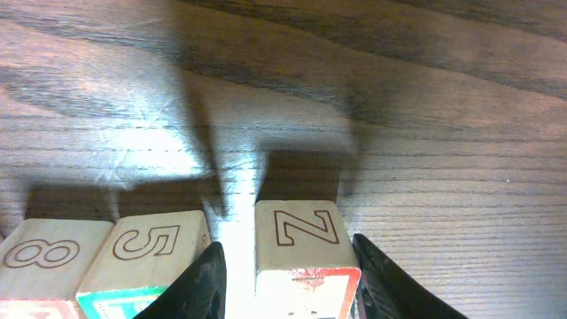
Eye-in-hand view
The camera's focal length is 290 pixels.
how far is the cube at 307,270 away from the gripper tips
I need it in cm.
1.6cm in a straight line.
